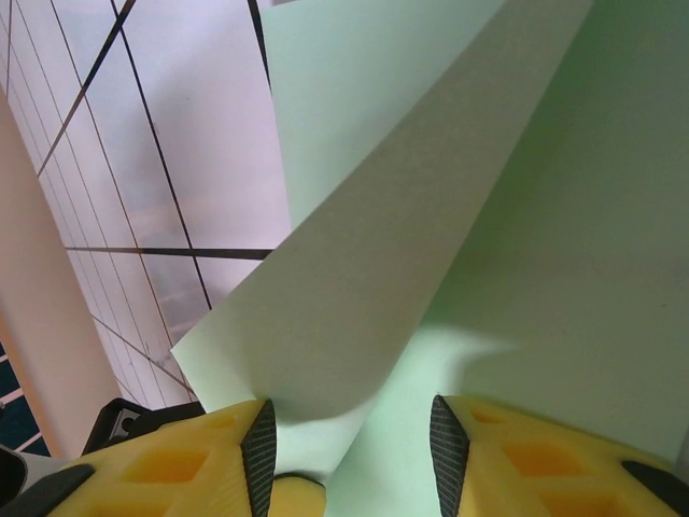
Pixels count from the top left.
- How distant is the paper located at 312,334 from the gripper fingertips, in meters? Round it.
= 0.02
